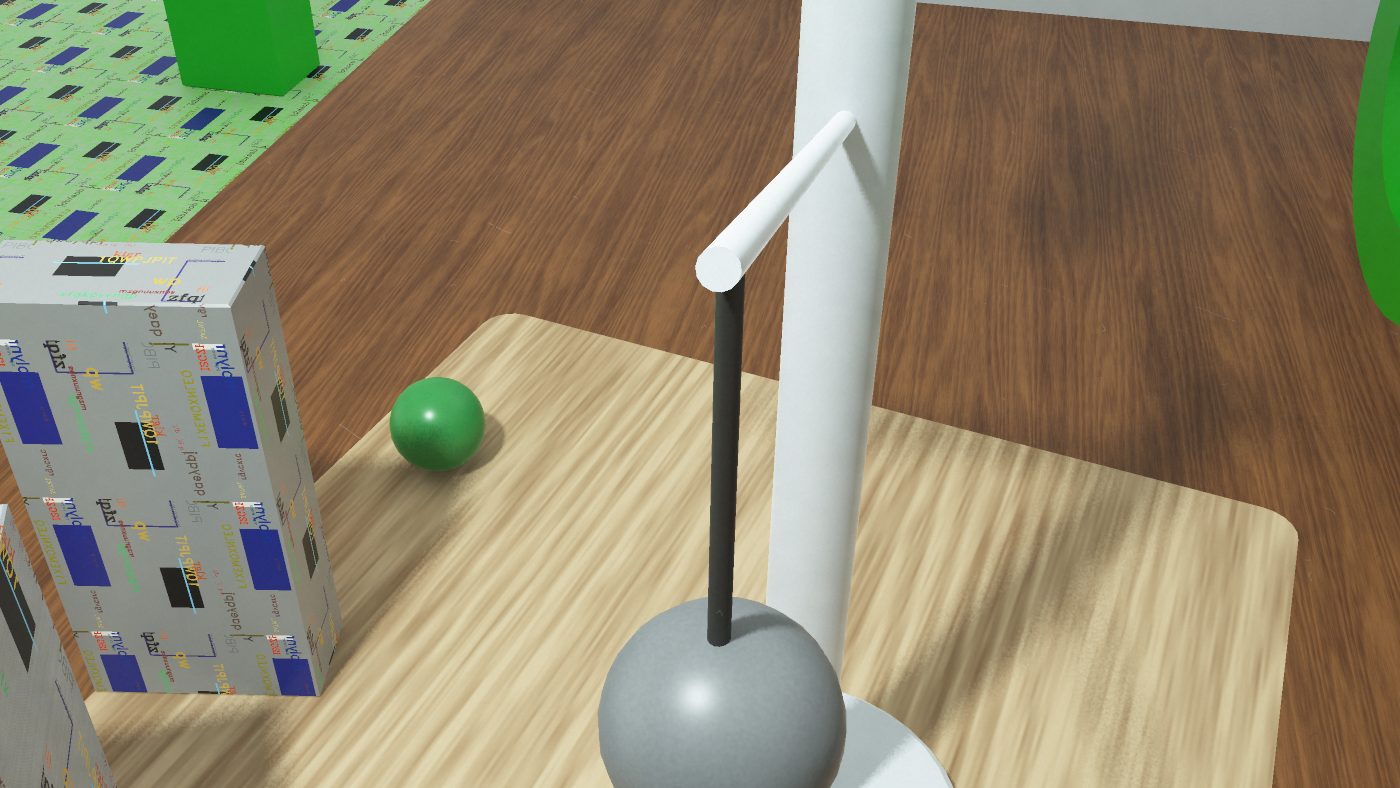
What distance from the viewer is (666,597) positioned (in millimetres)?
569

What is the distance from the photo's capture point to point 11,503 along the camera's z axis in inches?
24.11

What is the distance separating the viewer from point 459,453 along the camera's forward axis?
615mm

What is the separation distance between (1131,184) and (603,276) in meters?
0.37

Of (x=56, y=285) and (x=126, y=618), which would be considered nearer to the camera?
(x=56, y=285)

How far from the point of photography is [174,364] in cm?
42.8

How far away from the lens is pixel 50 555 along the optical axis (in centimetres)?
47.9

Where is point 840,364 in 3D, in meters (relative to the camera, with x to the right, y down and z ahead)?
(0.036, -0.008, 0.338)

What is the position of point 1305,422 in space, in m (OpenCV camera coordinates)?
(0.309, 0.015, 0.677)

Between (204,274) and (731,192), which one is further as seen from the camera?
(731,192)

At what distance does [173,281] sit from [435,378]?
0.20 m

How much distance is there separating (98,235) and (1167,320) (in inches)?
71.13

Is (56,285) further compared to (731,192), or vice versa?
(731,192)

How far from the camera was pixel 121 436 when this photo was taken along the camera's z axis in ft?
1.46

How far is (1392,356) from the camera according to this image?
2.383ft

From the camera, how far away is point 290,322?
2.423 ft

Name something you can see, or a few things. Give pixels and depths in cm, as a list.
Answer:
- ball [722,704]: 17.9 cm

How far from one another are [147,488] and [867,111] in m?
0.30
